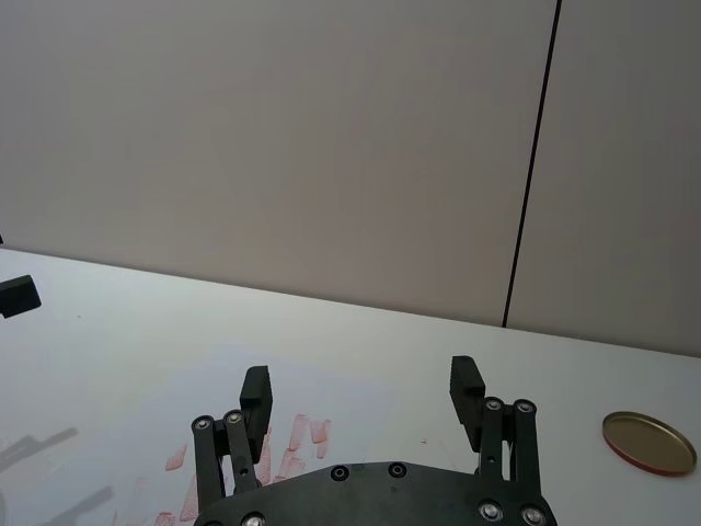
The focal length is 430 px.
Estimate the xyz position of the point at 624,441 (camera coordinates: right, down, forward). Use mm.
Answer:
(239, 154, 369)

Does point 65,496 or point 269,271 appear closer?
point 65,496

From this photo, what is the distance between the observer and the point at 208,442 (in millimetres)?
132

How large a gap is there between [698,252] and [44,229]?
90.1cm

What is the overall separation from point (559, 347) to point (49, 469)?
504 mm

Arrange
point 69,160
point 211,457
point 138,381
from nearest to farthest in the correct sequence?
point 211,457 → point 138,381 → point 69,160

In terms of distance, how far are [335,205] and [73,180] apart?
1.350 ft

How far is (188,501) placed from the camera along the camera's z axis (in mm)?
308

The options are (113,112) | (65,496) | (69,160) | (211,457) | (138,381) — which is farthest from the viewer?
(69,160)

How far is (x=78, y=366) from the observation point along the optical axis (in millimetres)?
443

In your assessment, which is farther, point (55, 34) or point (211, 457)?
point (55, 34)

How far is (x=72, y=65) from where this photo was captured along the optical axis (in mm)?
570

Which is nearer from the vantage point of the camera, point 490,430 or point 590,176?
point 490,430

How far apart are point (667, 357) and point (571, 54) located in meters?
0.342

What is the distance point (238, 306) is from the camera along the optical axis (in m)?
0.558

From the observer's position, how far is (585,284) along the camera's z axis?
1.625 ft

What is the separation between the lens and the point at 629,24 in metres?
0.395

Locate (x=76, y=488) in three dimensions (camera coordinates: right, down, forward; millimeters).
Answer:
(-202, 167, 318)

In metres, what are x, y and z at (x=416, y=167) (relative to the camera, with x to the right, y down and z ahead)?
(0.079, -0.111, 0.498)

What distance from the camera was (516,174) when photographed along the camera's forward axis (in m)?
0.471

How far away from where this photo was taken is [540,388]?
0.429m

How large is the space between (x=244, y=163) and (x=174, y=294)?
0.660 ft

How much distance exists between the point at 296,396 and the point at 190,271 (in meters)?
0.317
